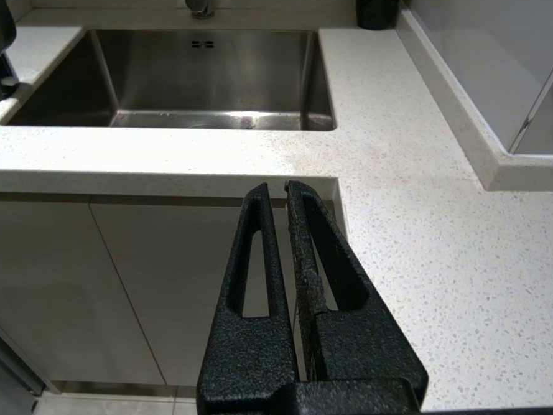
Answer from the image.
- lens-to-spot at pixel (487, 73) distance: 519 millimetres
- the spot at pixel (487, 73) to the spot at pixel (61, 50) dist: 731 millimetres
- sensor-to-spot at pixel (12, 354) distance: 919 millimetres
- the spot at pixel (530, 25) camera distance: 439 millimetres
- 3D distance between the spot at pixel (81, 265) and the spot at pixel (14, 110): 271 millimetres
